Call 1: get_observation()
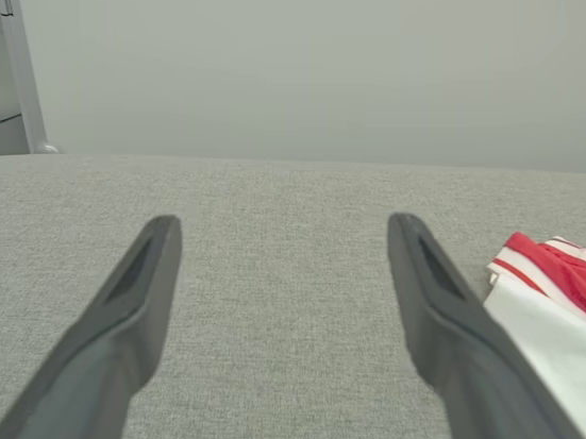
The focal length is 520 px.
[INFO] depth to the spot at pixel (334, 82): 0.65 metres
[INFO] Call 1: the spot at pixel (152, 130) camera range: 0.70 metres
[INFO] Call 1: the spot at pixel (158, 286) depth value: 0.09 metres
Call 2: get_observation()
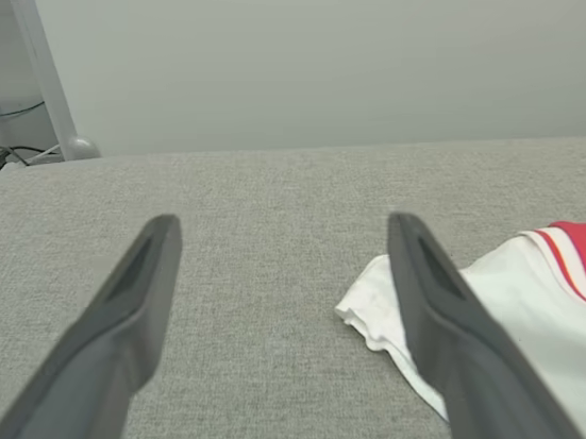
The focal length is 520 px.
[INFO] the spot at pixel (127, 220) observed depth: 0.32 metres
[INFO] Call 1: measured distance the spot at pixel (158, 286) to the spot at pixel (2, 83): 1.84 metres
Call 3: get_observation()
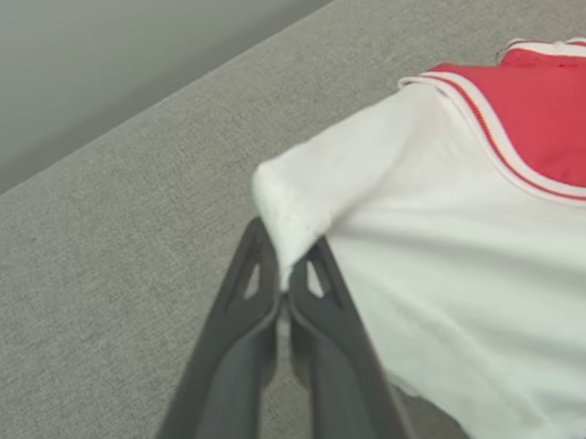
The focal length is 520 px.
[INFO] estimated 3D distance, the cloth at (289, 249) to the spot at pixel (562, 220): 0.09 metres
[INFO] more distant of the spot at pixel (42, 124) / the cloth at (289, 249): the spot at pixel (42, 124)
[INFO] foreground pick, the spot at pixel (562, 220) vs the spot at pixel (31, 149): the spot at pixel (562, 220)
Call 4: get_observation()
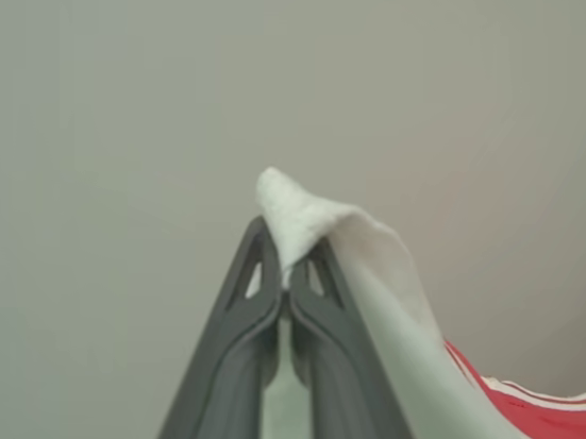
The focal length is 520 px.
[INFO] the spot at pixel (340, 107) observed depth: 0.29 metres
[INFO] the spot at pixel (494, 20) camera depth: 0.31 metres
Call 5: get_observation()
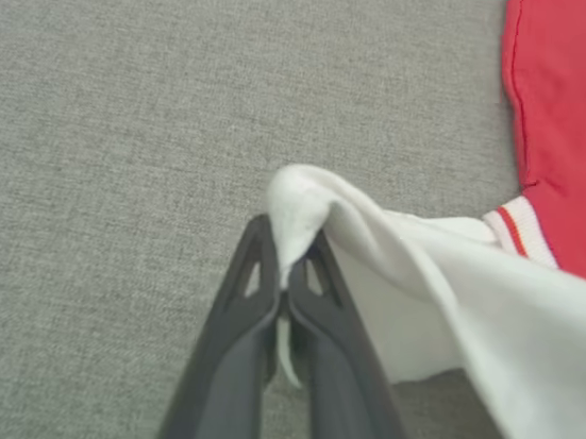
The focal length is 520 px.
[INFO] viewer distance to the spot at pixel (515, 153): 0.20 metres
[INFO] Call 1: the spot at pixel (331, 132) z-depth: 0.69 metres
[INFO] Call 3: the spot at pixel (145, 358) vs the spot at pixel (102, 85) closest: the spot at pixel (145, 358)
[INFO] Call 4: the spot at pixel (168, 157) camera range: 0.28 metres
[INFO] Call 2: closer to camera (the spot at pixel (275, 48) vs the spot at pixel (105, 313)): the spot at pixel (105, 313)
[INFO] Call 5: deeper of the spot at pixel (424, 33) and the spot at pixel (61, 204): the spot at pixel (424, 33)
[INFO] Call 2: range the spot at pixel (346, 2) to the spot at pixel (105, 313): 0.52 metres
